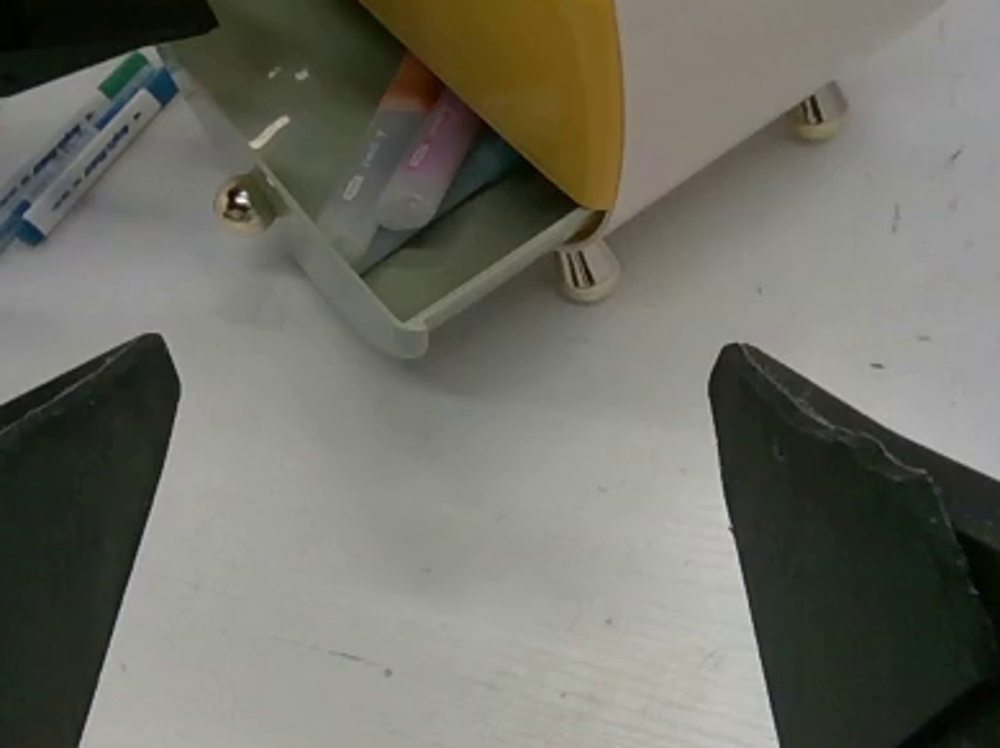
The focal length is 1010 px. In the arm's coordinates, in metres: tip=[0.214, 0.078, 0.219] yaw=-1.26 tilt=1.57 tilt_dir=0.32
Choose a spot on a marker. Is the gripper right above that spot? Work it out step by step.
Marker: at (119, 85)
Going straight down, the gripper lands at: (551, 724)
Offset right in the picture: about -0.202 m
Offset up in the picture: about 0.293 m
Picture right, in the arm's axes = (cos(yaw), sin(yaw)) = (cos(-1.26), sin(-1.26)) = (0.306, -0.952)
Picture up, in the arm's axes = (-sin(yaw), cos(yaw)) = (0.952, 0.306)
Move = offset right * picture right + offset up * picture up = -0.202 * (0.306, -0.952) + 0.293 * (0.952, 0.306) = (0.217, 0.282) m
Target = tip + move = (0.214, 0.078) + (0.217, 0.282) = (0.431, 0.360) m
Length of the move = sqrt(0.217^2 + 0.282^2) = 0.356 m
Lined up (within 0.02 m)? 0.356 >= 0.02, so no
